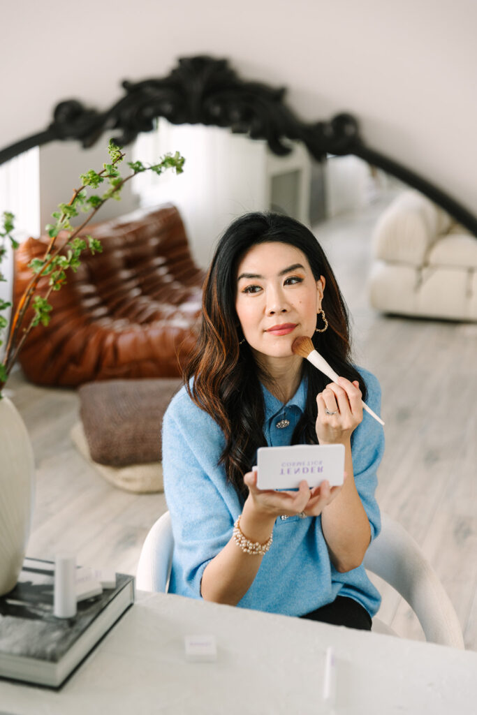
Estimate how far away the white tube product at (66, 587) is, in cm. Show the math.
Endpoints: (65, 556), (64, 618)
True size ~ 6.8 cm
Size in the image = sqrt((65 - 64)**2 + (618 - 556)**2) = 62 px
Focal length ~ 750 px
Distance from the camera = focal length * true size / size in the image = 750 * 6.8 / 62 = 82.3 cm
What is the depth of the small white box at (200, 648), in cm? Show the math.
Endpoints: (184, 649), (217, 649)
True size ~ 3.6 cm
Size in the image = 217 - 184 = 33 px
Distance from the camera = focal length * true size / size in the image = 750 * 3.6 / 33 = 81.8 cm
